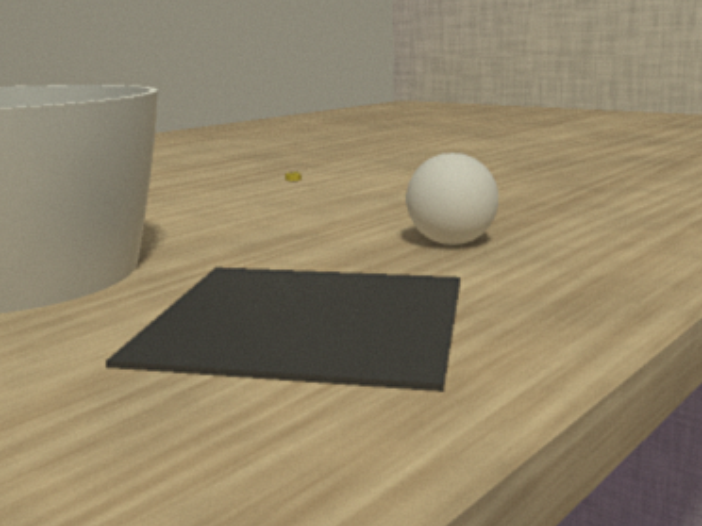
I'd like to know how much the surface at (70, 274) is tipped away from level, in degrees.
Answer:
78
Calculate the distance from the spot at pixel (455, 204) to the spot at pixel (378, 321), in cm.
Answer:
10.1
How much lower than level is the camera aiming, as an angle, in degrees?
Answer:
16
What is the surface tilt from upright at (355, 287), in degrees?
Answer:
90
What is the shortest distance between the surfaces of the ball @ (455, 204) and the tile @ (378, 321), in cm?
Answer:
4.3
